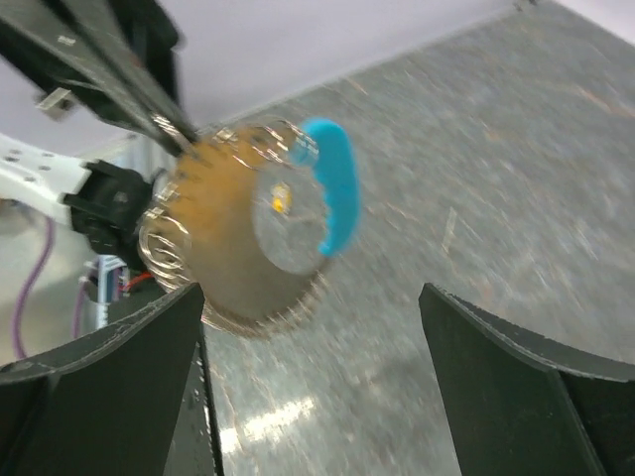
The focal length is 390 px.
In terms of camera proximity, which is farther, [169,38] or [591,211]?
[591,211]

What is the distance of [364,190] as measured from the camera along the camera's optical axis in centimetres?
51.9

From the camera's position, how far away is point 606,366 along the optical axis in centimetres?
7.3

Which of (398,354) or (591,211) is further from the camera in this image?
(591,211)

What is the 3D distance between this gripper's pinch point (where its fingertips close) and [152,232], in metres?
0.079

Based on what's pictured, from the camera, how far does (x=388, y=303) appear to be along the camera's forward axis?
1.381 feet

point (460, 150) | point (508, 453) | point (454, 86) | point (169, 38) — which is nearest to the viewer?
point (508, 453)

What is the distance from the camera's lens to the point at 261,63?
696 millimetres

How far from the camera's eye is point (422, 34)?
74.5 centimetres

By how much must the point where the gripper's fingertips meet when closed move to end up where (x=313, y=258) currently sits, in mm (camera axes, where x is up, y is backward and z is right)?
(-3, -327, -1)

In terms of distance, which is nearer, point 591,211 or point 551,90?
point 591,211

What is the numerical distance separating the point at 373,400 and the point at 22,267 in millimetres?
555

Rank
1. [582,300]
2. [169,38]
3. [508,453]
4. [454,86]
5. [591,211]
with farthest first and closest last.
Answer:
[454,86] → [591,211] → [582,300] → [169,38] → [508,453]

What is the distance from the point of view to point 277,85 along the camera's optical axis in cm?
73.7

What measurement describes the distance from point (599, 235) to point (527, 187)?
9.3 cm

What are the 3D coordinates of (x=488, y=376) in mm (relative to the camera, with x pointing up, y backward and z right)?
(-33, -94, 42)

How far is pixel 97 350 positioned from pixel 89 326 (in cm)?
48.2

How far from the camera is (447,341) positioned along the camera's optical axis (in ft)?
0.400

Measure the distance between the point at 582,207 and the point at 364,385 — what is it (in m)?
0.315

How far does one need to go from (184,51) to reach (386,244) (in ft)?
1.552

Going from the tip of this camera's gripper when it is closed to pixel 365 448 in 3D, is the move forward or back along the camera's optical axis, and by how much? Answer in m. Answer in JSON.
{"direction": "forward", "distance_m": 0.198}

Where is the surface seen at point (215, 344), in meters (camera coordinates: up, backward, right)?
(-0.120, -0.440, -0.113)

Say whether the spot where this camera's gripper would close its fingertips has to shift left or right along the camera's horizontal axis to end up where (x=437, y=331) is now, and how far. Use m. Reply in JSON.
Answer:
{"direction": "right", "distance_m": 0.044}

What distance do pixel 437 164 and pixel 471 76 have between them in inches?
7.64

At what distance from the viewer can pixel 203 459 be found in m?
0.370

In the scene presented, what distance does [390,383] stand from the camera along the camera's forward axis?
0.374m

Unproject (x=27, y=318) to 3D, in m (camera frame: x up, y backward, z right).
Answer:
(-0.109, -0.522, -0.393)
